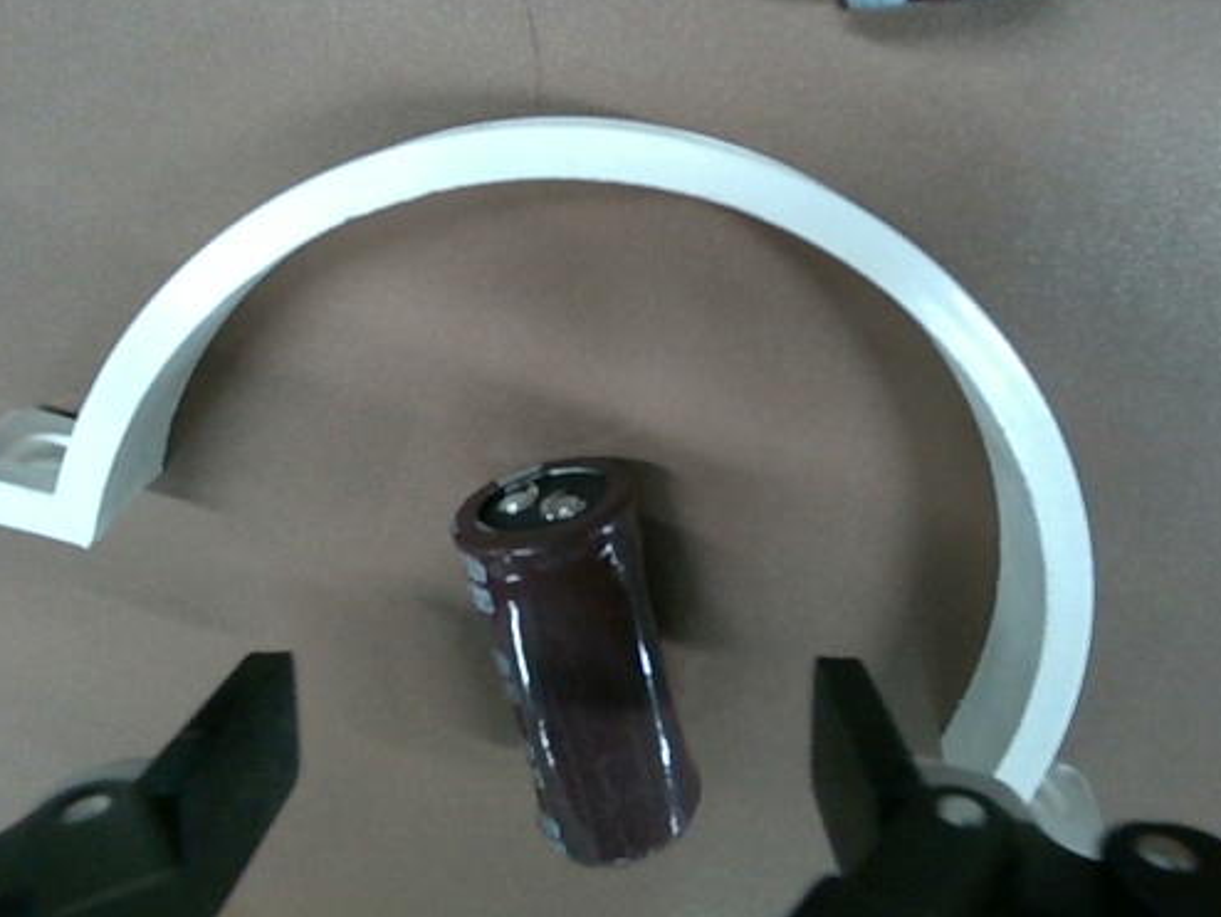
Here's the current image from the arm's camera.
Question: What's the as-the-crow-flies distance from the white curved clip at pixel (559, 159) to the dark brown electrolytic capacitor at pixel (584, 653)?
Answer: 0.07 m

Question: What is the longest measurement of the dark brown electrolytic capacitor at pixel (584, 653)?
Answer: 0.07 m

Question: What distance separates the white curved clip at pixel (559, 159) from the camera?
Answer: 0.13 m

